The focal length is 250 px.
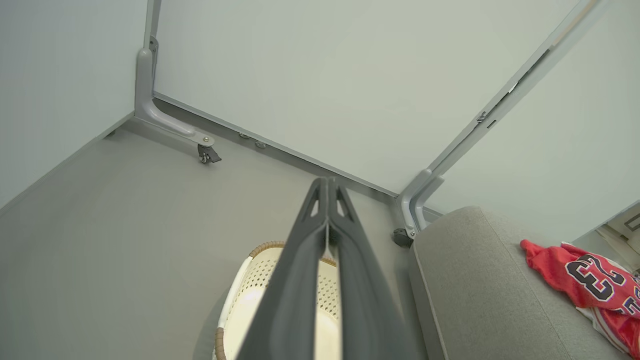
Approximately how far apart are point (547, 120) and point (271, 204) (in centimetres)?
94.8

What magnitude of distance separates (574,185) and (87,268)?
157.0 cm

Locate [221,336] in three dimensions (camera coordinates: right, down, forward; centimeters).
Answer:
(-13.1, 21.7, 31.5)

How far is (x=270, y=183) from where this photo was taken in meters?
0.80

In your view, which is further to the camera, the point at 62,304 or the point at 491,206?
the point at 491,206

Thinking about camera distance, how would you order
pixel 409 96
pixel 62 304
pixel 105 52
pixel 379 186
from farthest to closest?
pixel 379 186
pixel 409 96
pixel 105 52
pixel 62 304

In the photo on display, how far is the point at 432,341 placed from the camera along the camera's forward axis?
21.69 inches

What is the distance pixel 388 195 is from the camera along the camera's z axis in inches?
42.85

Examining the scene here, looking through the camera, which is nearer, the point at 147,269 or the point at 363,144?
the point at 147,269

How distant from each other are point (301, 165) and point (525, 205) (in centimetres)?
97.5

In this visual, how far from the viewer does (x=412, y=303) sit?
714 mm

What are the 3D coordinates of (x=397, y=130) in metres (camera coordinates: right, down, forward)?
(0.256, -0.141, 0.811)

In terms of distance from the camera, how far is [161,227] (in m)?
0.54

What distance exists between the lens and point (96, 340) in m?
0.36

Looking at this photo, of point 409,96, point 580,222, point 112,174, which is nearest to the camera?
point 112,174

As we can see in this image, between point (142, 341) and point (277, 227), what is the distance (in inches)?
14.59

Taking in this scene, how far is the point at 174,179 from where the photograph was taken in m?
0.64

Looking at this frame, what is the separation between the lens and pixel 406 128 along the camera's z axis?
0.81 m

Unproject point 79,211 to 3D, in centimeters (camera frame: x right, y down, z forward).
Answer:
(-49.6, 8.0, 47.8)

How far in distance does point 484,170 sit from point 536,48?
1.416ft

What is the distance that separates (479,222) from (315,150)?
1.731 feet

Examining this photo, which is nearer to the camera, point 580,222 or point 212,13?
point 212,13

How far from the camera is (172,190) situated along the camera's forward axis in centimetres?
61.4
